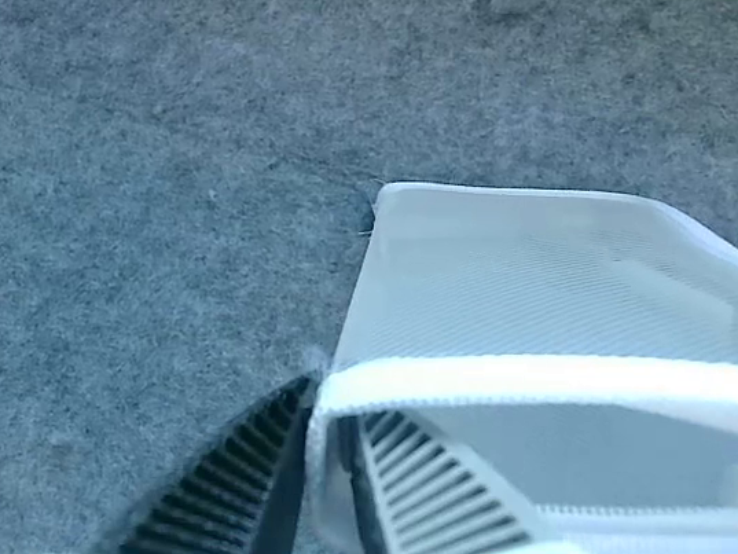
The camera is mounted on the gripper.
Operator: Camera distance of the surface at (x=309, y=282)? In centimetres, please. Tell me briefly.
Robot: Close to 28.9cm.
Operator: What depth would a depth sensor at the camera report for the surface at (x=318, y=290)? In centimetres, please. Tell me briefly.
Robot: Roughly 28.8cm.
Operator: Give the depth of the surface at (x=588, y=83) relative to the camera. In centimetres, please. Tell me briefly.
Robot: That's 31.3cm.
Operator: The surface at (x=10, y=74) closer than 13cm to the lens?
Robot: no
Operator: I want to know how far the surface at (x=276, y=3) is from the camera. In centimetres, please. Tell me briefly.
Robot: About 33.1cm from the camera.
Operator: The surface at (x=113, y=103) to the surface at (x=309, y=282), how far? In centimetres, please. Tell me briefly.
Robot: 14.0cm
Operator: Depth to the surface at (x=113, y=103), please. In centimetres, please. Tell me briefly.
Robot: 31.6cm or so.
